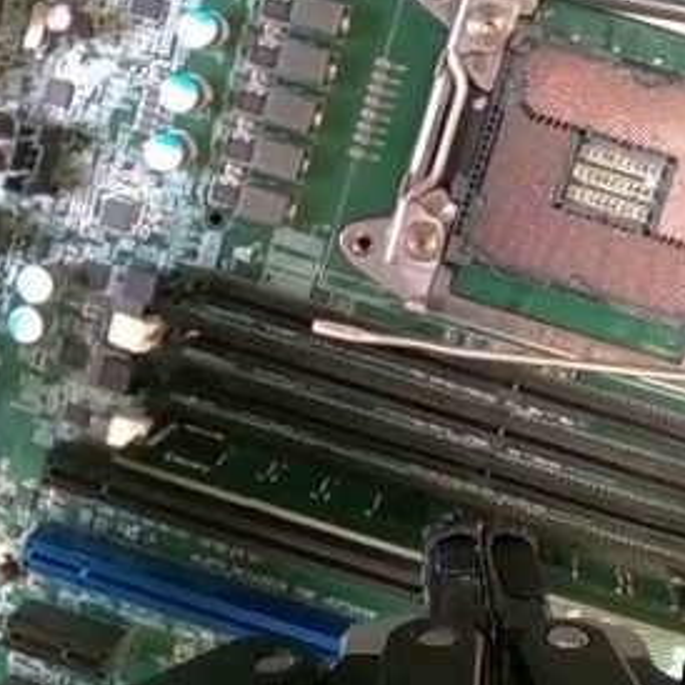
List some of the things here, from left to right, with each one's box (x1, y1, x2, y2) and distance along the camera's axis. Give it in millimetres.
- blue expansion slot: [22, 525, 350, 662]; 218 mm
- black memory slot: [45, 442, 420, 598]; 214 mm

